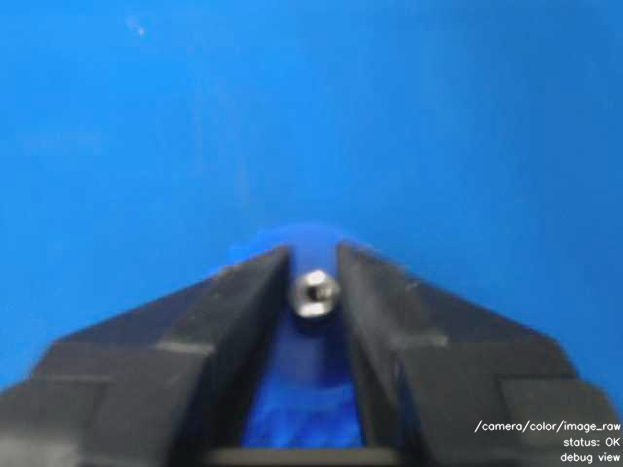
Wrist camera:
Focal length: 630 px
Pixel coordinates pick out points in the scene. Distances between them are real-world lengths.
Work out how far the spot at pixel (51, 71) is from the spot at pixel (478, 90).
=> The spot at pixel (478, 90) lies at a distance from the spot at pixel (51, 71) of about 5.7 inches.
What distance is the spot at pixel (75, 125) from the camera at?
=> Looking through the camera, the spot at pixel (75, 125) is about 8.2 inches away.
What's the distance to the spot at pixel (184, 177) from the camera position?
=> The distance from the camera to the spot at pixel (184, 177) comes out to 8.2 inches.
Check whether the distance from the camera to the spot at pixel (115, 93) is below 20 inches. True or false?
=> True
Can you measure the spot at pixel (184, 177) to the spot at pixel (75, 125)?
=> The segment joining the spot at pixel (184, 177) and the spot at pixel (75, 125) has a length of 1.6 inches.
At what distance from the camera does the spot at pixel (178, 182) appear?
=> The z-distance from the camera to the spot at pixel (178, 182) is 8.1 inches.
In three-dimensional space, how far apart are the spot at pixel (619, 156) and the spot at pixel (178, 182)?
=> Going straight from the spot at pixel (619, 156) to the spot at pixel (178, 182) covers 5.8 inches.
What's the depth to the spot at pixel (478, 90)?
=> Measured from the camera, the spot at pixel (478, 90) is 8.6 inches away.
